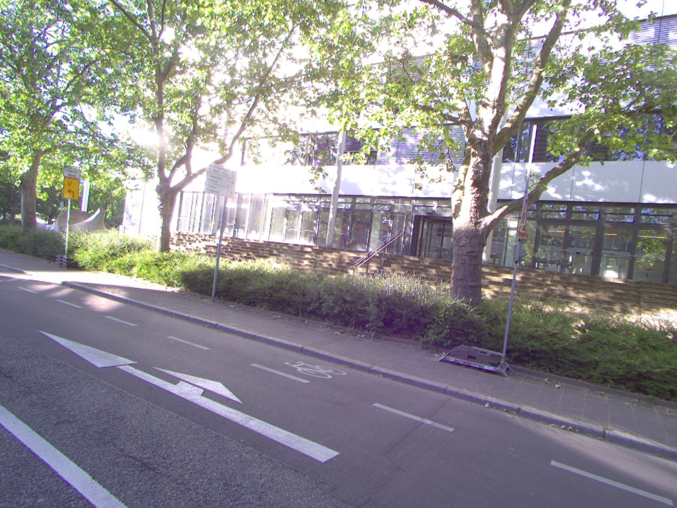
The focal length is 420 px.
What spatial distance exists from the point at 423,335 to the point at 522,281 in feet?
25.6

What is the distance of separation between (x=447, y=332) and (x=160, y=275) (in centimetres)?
904

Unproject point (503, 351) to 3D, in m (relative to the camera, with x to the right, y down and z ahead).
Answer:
(3.02, 1.71, 7.59)

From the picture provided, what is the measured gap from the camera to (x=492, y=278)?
49.8 feet

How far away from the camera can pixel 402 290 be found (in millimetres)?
9011

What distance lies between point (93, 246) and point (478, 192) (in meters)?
13.4

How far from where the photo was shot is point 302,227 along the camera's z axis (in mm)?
30393

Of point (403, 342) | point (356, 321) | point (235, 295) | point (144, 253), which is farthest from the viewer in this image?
point (144, 253)

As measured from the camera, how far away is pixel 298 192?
1048 inches

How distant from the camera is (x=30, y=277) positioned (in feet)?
42.2

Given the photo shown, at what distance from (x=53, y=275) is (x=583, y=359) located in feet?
47.4

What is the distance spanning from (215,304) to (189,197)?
24.9m

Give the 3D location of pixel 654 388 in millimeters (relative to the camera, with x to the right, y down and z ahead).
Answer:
(4919, 2023, 6455)

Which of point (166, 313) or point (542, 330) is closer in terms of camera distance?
point (542, 330)

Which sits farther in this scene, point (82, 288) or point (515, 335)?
point (82, 288)

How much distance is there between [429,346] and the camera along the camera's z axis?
8.15 meters

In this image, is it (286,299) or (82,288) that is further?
(82,288)

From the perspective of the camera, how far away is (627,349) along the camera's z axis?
7132 millimetres

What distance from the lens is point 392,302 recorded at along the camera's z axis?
877 cm

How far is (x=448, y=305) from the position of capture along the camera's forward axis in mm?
8287

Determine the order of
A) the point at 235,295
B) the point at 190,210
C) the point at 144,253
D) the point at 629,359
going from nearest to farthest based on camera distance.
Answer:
the point at 629,359
the point at 235,295
the point at 144,253
the point at 190,210

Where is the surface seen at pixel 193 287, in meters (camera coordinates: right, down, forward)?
(-4.22, 0.95, 12.14)

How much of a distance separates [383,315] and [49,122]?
65.3 ft
